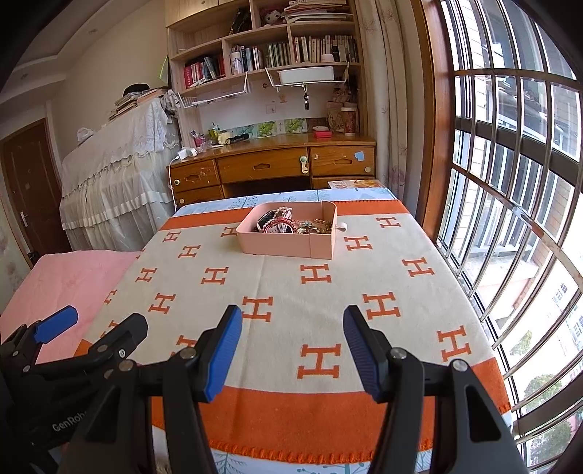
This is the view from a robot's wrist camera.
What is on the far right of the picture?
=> a barred window
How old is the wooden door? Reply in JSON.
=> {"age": null, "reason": "can't tell from the photo"}
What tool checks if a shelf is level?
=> a spirit level
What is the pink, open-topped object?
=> a box
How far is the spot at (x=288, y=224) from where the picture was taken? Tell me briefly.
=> Depth: 16.2in.
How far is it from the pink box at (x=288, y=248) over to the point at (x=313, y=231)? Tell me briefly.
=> Looks like 3.1in.
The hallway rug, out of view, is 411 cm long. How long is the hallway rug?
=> 411 cm
